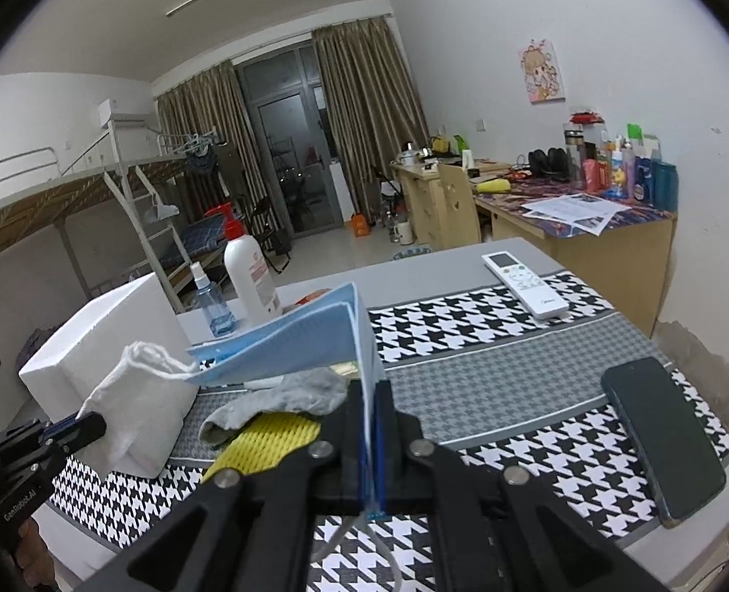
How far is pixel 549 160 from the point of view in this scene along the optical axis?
0.98 m

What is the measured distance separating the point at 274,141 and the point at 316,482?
422.9cm

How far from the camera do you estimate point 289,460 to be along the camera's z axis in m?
0.07

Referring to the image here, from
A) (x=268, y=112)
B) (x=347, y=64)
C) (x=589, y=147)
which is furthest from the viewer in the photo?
(x=268, y=112)

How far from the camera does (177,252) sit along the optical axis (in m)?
2.87

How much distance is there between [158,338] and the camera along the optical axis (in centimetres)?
29.0

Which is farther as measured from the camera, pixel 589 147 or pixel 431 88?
pixel 431 88

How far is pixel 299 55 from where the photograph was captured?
9.894 ft

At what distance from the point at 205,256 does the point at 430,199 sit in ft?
7.27

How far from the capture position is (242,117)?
319.4 cm

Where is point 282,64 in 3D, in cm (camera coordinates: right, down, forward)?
(-108.2, -305.2, 307.0)

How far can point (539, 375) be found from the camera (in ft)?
0.82

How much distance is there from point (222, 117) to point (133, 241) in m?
1.92

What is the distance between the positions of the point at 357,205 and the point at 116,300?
3670 millimetres

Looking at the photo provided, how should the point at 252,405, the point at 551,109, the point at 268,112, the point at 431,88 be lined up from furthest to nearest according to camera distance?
the point at 268,112, the point at 431,88, the point at 551,109, the point at 252,405

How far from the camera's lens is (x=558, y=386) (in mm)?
230

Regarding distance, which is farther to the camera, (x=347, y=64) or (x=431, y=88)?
(x=347, y=64)

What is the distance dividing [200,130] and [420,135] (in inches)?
112.89

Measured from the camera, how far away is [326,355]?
137mm

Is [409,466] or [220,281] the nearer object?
[409,466]

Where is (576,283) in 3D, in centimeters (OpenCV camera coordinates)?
(30.1, -2.1, 36.0)

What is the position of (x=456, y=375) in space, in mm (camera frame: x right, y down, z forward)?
(89, 77, 283)

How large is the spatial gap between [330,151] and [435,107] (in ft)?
4.89
